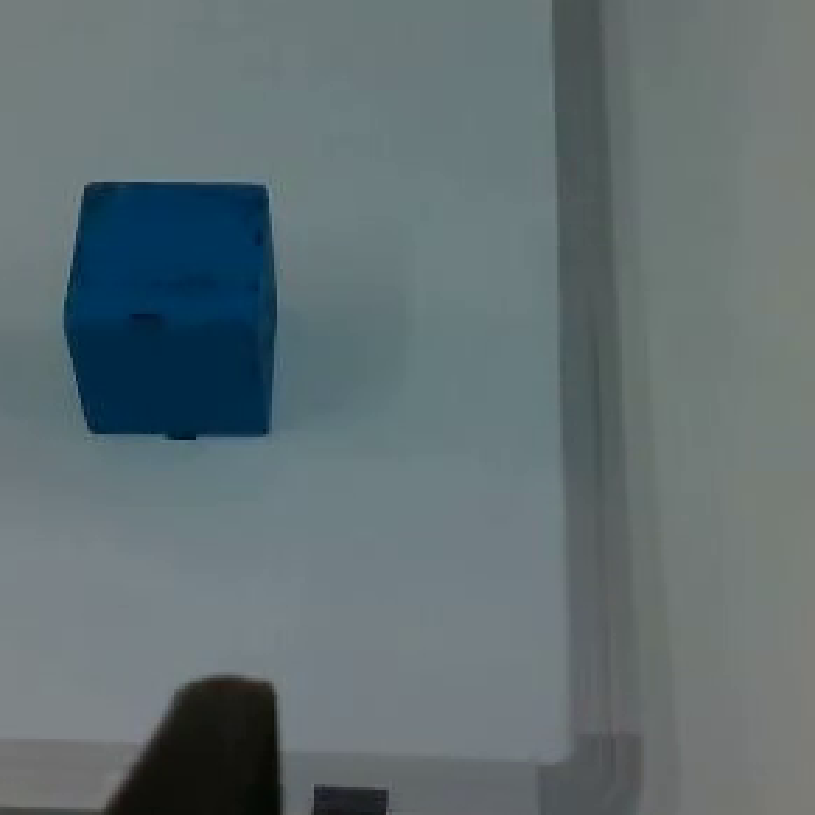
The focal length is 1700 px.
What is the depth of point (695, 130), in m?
0.543
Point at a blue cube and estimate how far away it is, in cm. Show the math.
Position in the image: (175, 278)
Edge pixels: (170, 183), (170, 435)
Span in pixels = 435 - 183 = 252 px
Real span ≈ 6.8 cm
Distance = focal length · real span / span in pixels = 1700 · 6.8 / 252 = 45.9 cm
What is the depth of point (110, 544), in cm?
44.4
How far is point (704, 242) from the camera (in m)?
0.511
